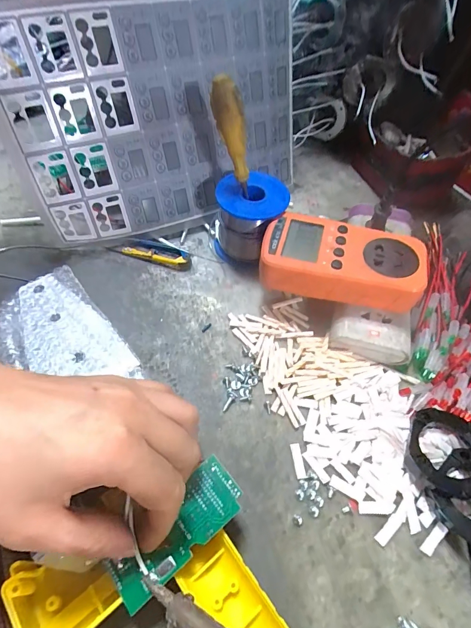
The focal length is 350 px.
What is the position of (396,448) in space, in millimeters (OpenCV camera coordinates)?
(115, 96, 250)

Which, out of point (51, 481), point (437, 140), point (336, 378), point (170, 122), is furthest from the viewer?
point (437, 140)

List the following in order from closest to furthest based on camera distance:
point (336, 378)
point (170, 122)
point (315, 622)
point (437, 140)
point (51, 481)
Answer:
point (51, 481) < point (315, 622) < point (336, 378) < point (170, 122) < point (437, 140)

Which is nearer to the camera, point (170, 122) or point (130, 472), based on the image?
point (130, 472)

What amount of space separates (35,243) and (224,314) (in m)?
0.20

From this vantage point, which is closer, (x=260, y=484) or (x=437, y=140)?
(x=260, y=484)

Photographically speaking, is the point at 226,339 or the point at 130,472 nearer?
the point at 130,472

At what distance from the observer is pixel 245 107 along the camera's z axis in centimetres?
34.0

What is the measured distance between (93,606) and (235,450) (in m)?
0.11

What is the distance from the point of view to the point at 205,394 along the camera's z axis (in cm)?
26.9

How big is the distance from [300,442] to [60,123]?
302mm

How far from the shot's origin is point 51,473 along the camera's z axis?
139 millimetres

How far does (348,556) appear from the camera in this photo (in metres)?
0.22

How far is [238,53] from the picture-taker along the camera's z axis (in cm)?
32.4

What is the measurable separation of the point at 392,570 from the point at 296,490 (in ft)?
0.23

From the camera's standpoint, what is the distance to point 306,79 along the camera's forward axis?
1.384 ft

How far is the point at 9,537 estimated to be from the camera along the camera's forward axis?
0.14m

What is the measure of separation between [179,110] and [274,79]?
10.9 cm

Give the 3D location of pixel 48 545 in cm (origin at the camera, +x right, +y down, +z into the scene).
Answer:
(-7.9, 9.8, 14.9)

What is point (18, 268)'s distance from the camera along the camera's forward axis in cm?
32.5

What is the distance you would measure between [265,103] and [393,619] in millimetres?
411

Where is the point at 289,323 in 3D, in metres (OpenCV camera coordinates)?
(0.047, 0.008, 0.308)

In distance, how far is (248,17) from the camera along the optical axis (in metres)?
0.31
